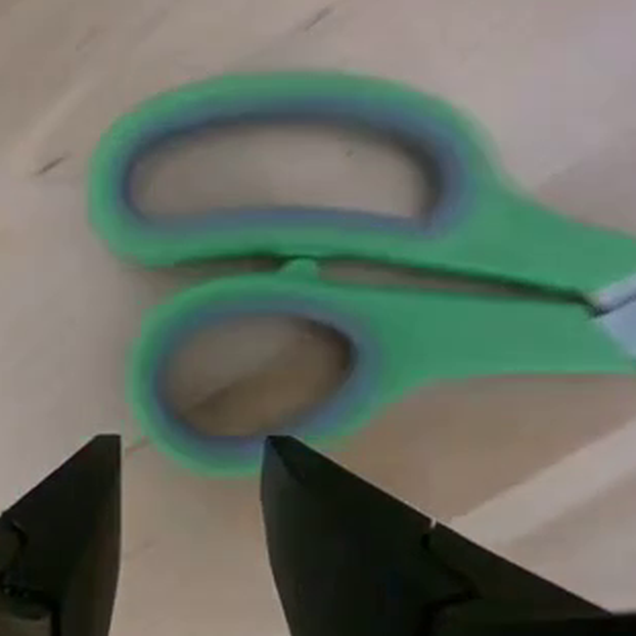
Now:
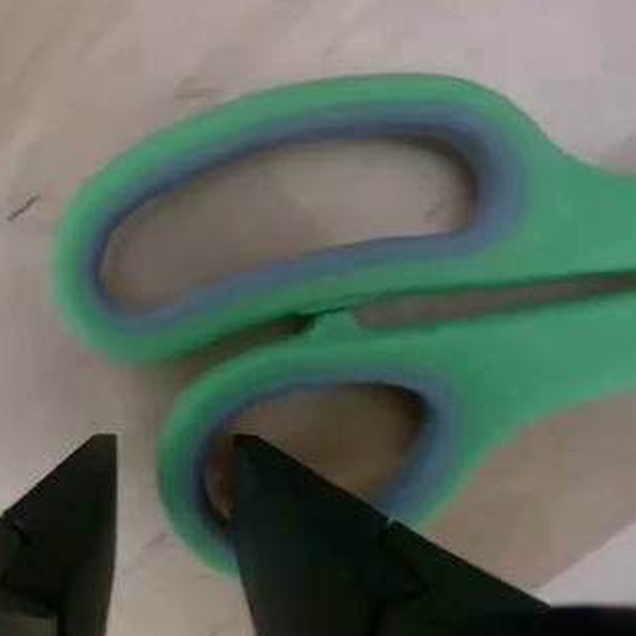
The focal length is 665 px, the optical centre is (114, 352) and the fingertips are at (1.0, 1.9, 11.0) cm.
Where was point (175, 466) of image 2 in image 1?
[153, 372]
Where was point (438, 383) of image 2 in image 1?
[370, 336]
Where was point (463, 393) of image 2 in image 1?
[388, 349]
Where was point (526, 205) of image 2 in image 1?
[472, 210]
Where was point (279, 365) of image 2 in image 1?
[251, 291]
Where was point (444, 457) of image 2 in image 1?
[360, 396]
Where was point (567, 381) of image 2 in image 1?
[471, 357]
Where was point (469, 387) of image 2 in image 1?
[394, 345]
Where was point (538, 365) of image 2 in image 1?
[452, 338]
